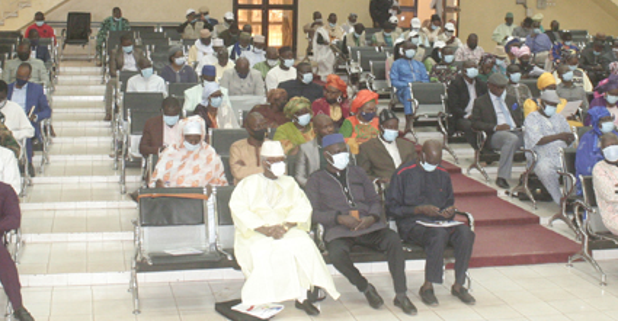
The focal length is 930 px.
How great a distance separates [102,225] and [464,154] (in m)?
4.98

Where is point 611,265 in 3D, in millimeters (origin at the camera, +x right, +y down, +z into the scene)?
(2860, 991, 8676)

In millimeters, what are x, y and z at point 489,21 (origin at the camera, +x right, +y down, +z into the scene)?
(4328, -3350, 22077)

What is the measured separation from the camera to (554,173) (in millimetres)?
9764

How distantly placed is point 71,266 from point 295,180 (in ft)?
6.77

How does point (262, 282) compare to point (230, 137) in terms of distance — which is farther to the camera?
point (230, 137)

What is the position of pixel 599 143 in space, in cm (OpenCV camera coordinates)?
(258, -15, 813)

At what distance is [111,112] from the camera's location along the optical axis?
13.0 meters

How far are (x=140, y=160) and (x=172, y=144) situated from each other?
7.35 feet

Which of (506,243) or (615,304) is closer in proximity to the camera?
(615,304)

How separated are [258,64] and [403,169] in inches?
258

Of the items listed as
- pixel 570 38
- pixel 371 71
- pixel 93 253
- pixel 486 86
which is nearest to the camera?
pixel 93 253

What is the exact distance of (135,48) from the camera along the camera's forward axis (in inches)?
589

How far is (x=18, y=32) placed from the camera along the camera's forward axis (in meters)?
16.6

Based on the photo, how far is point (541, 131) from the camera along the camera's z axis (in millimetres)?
10114

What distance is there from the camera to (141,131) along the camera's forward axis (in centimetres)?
1035

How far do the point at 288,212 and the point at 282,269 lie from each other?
0.51m

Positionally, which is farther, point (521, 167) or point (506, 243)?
point (521, 167)

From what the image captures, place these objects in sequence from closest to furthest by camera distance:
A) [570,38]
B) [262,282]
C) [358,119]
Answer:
[262,282]
[358,119]
[570,38]

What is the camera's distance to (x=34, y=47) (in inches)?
574

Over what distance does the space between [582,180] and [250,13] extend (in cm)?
1406

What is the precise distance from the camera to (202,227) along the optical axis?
755 centimetres

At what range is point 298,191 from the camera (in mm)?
7481
